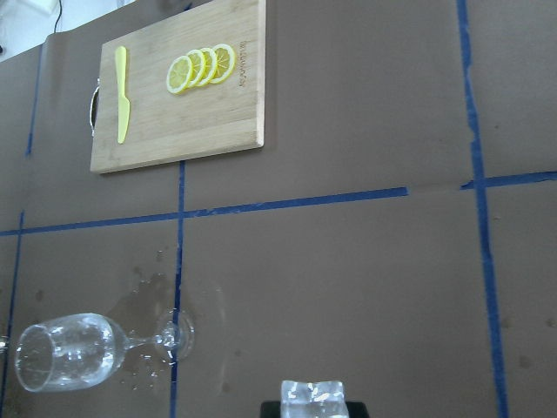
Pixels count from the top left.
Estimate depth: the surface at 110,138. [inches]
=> around 26.3 inches
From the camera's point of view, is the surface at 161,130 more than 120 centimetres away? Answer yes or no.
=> no
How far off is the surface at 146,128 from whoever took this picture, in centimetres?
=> around 63.3 centimetres
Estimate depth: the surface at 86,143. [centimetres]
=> around 72.3 centimetres
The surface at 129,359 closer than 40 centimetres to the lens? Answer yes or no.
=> no
